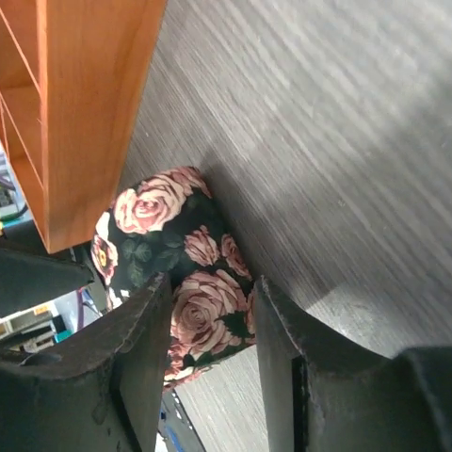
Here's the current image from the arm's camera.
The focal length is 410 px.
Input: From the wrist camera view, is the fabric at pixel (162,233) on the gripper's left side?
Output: yep
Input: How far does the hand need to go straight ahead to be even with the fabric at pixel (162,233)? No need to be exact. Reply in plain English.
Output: Along where the gripper points, the separation between its tips and the fabric at pixel (162,233) is 0.02 m.
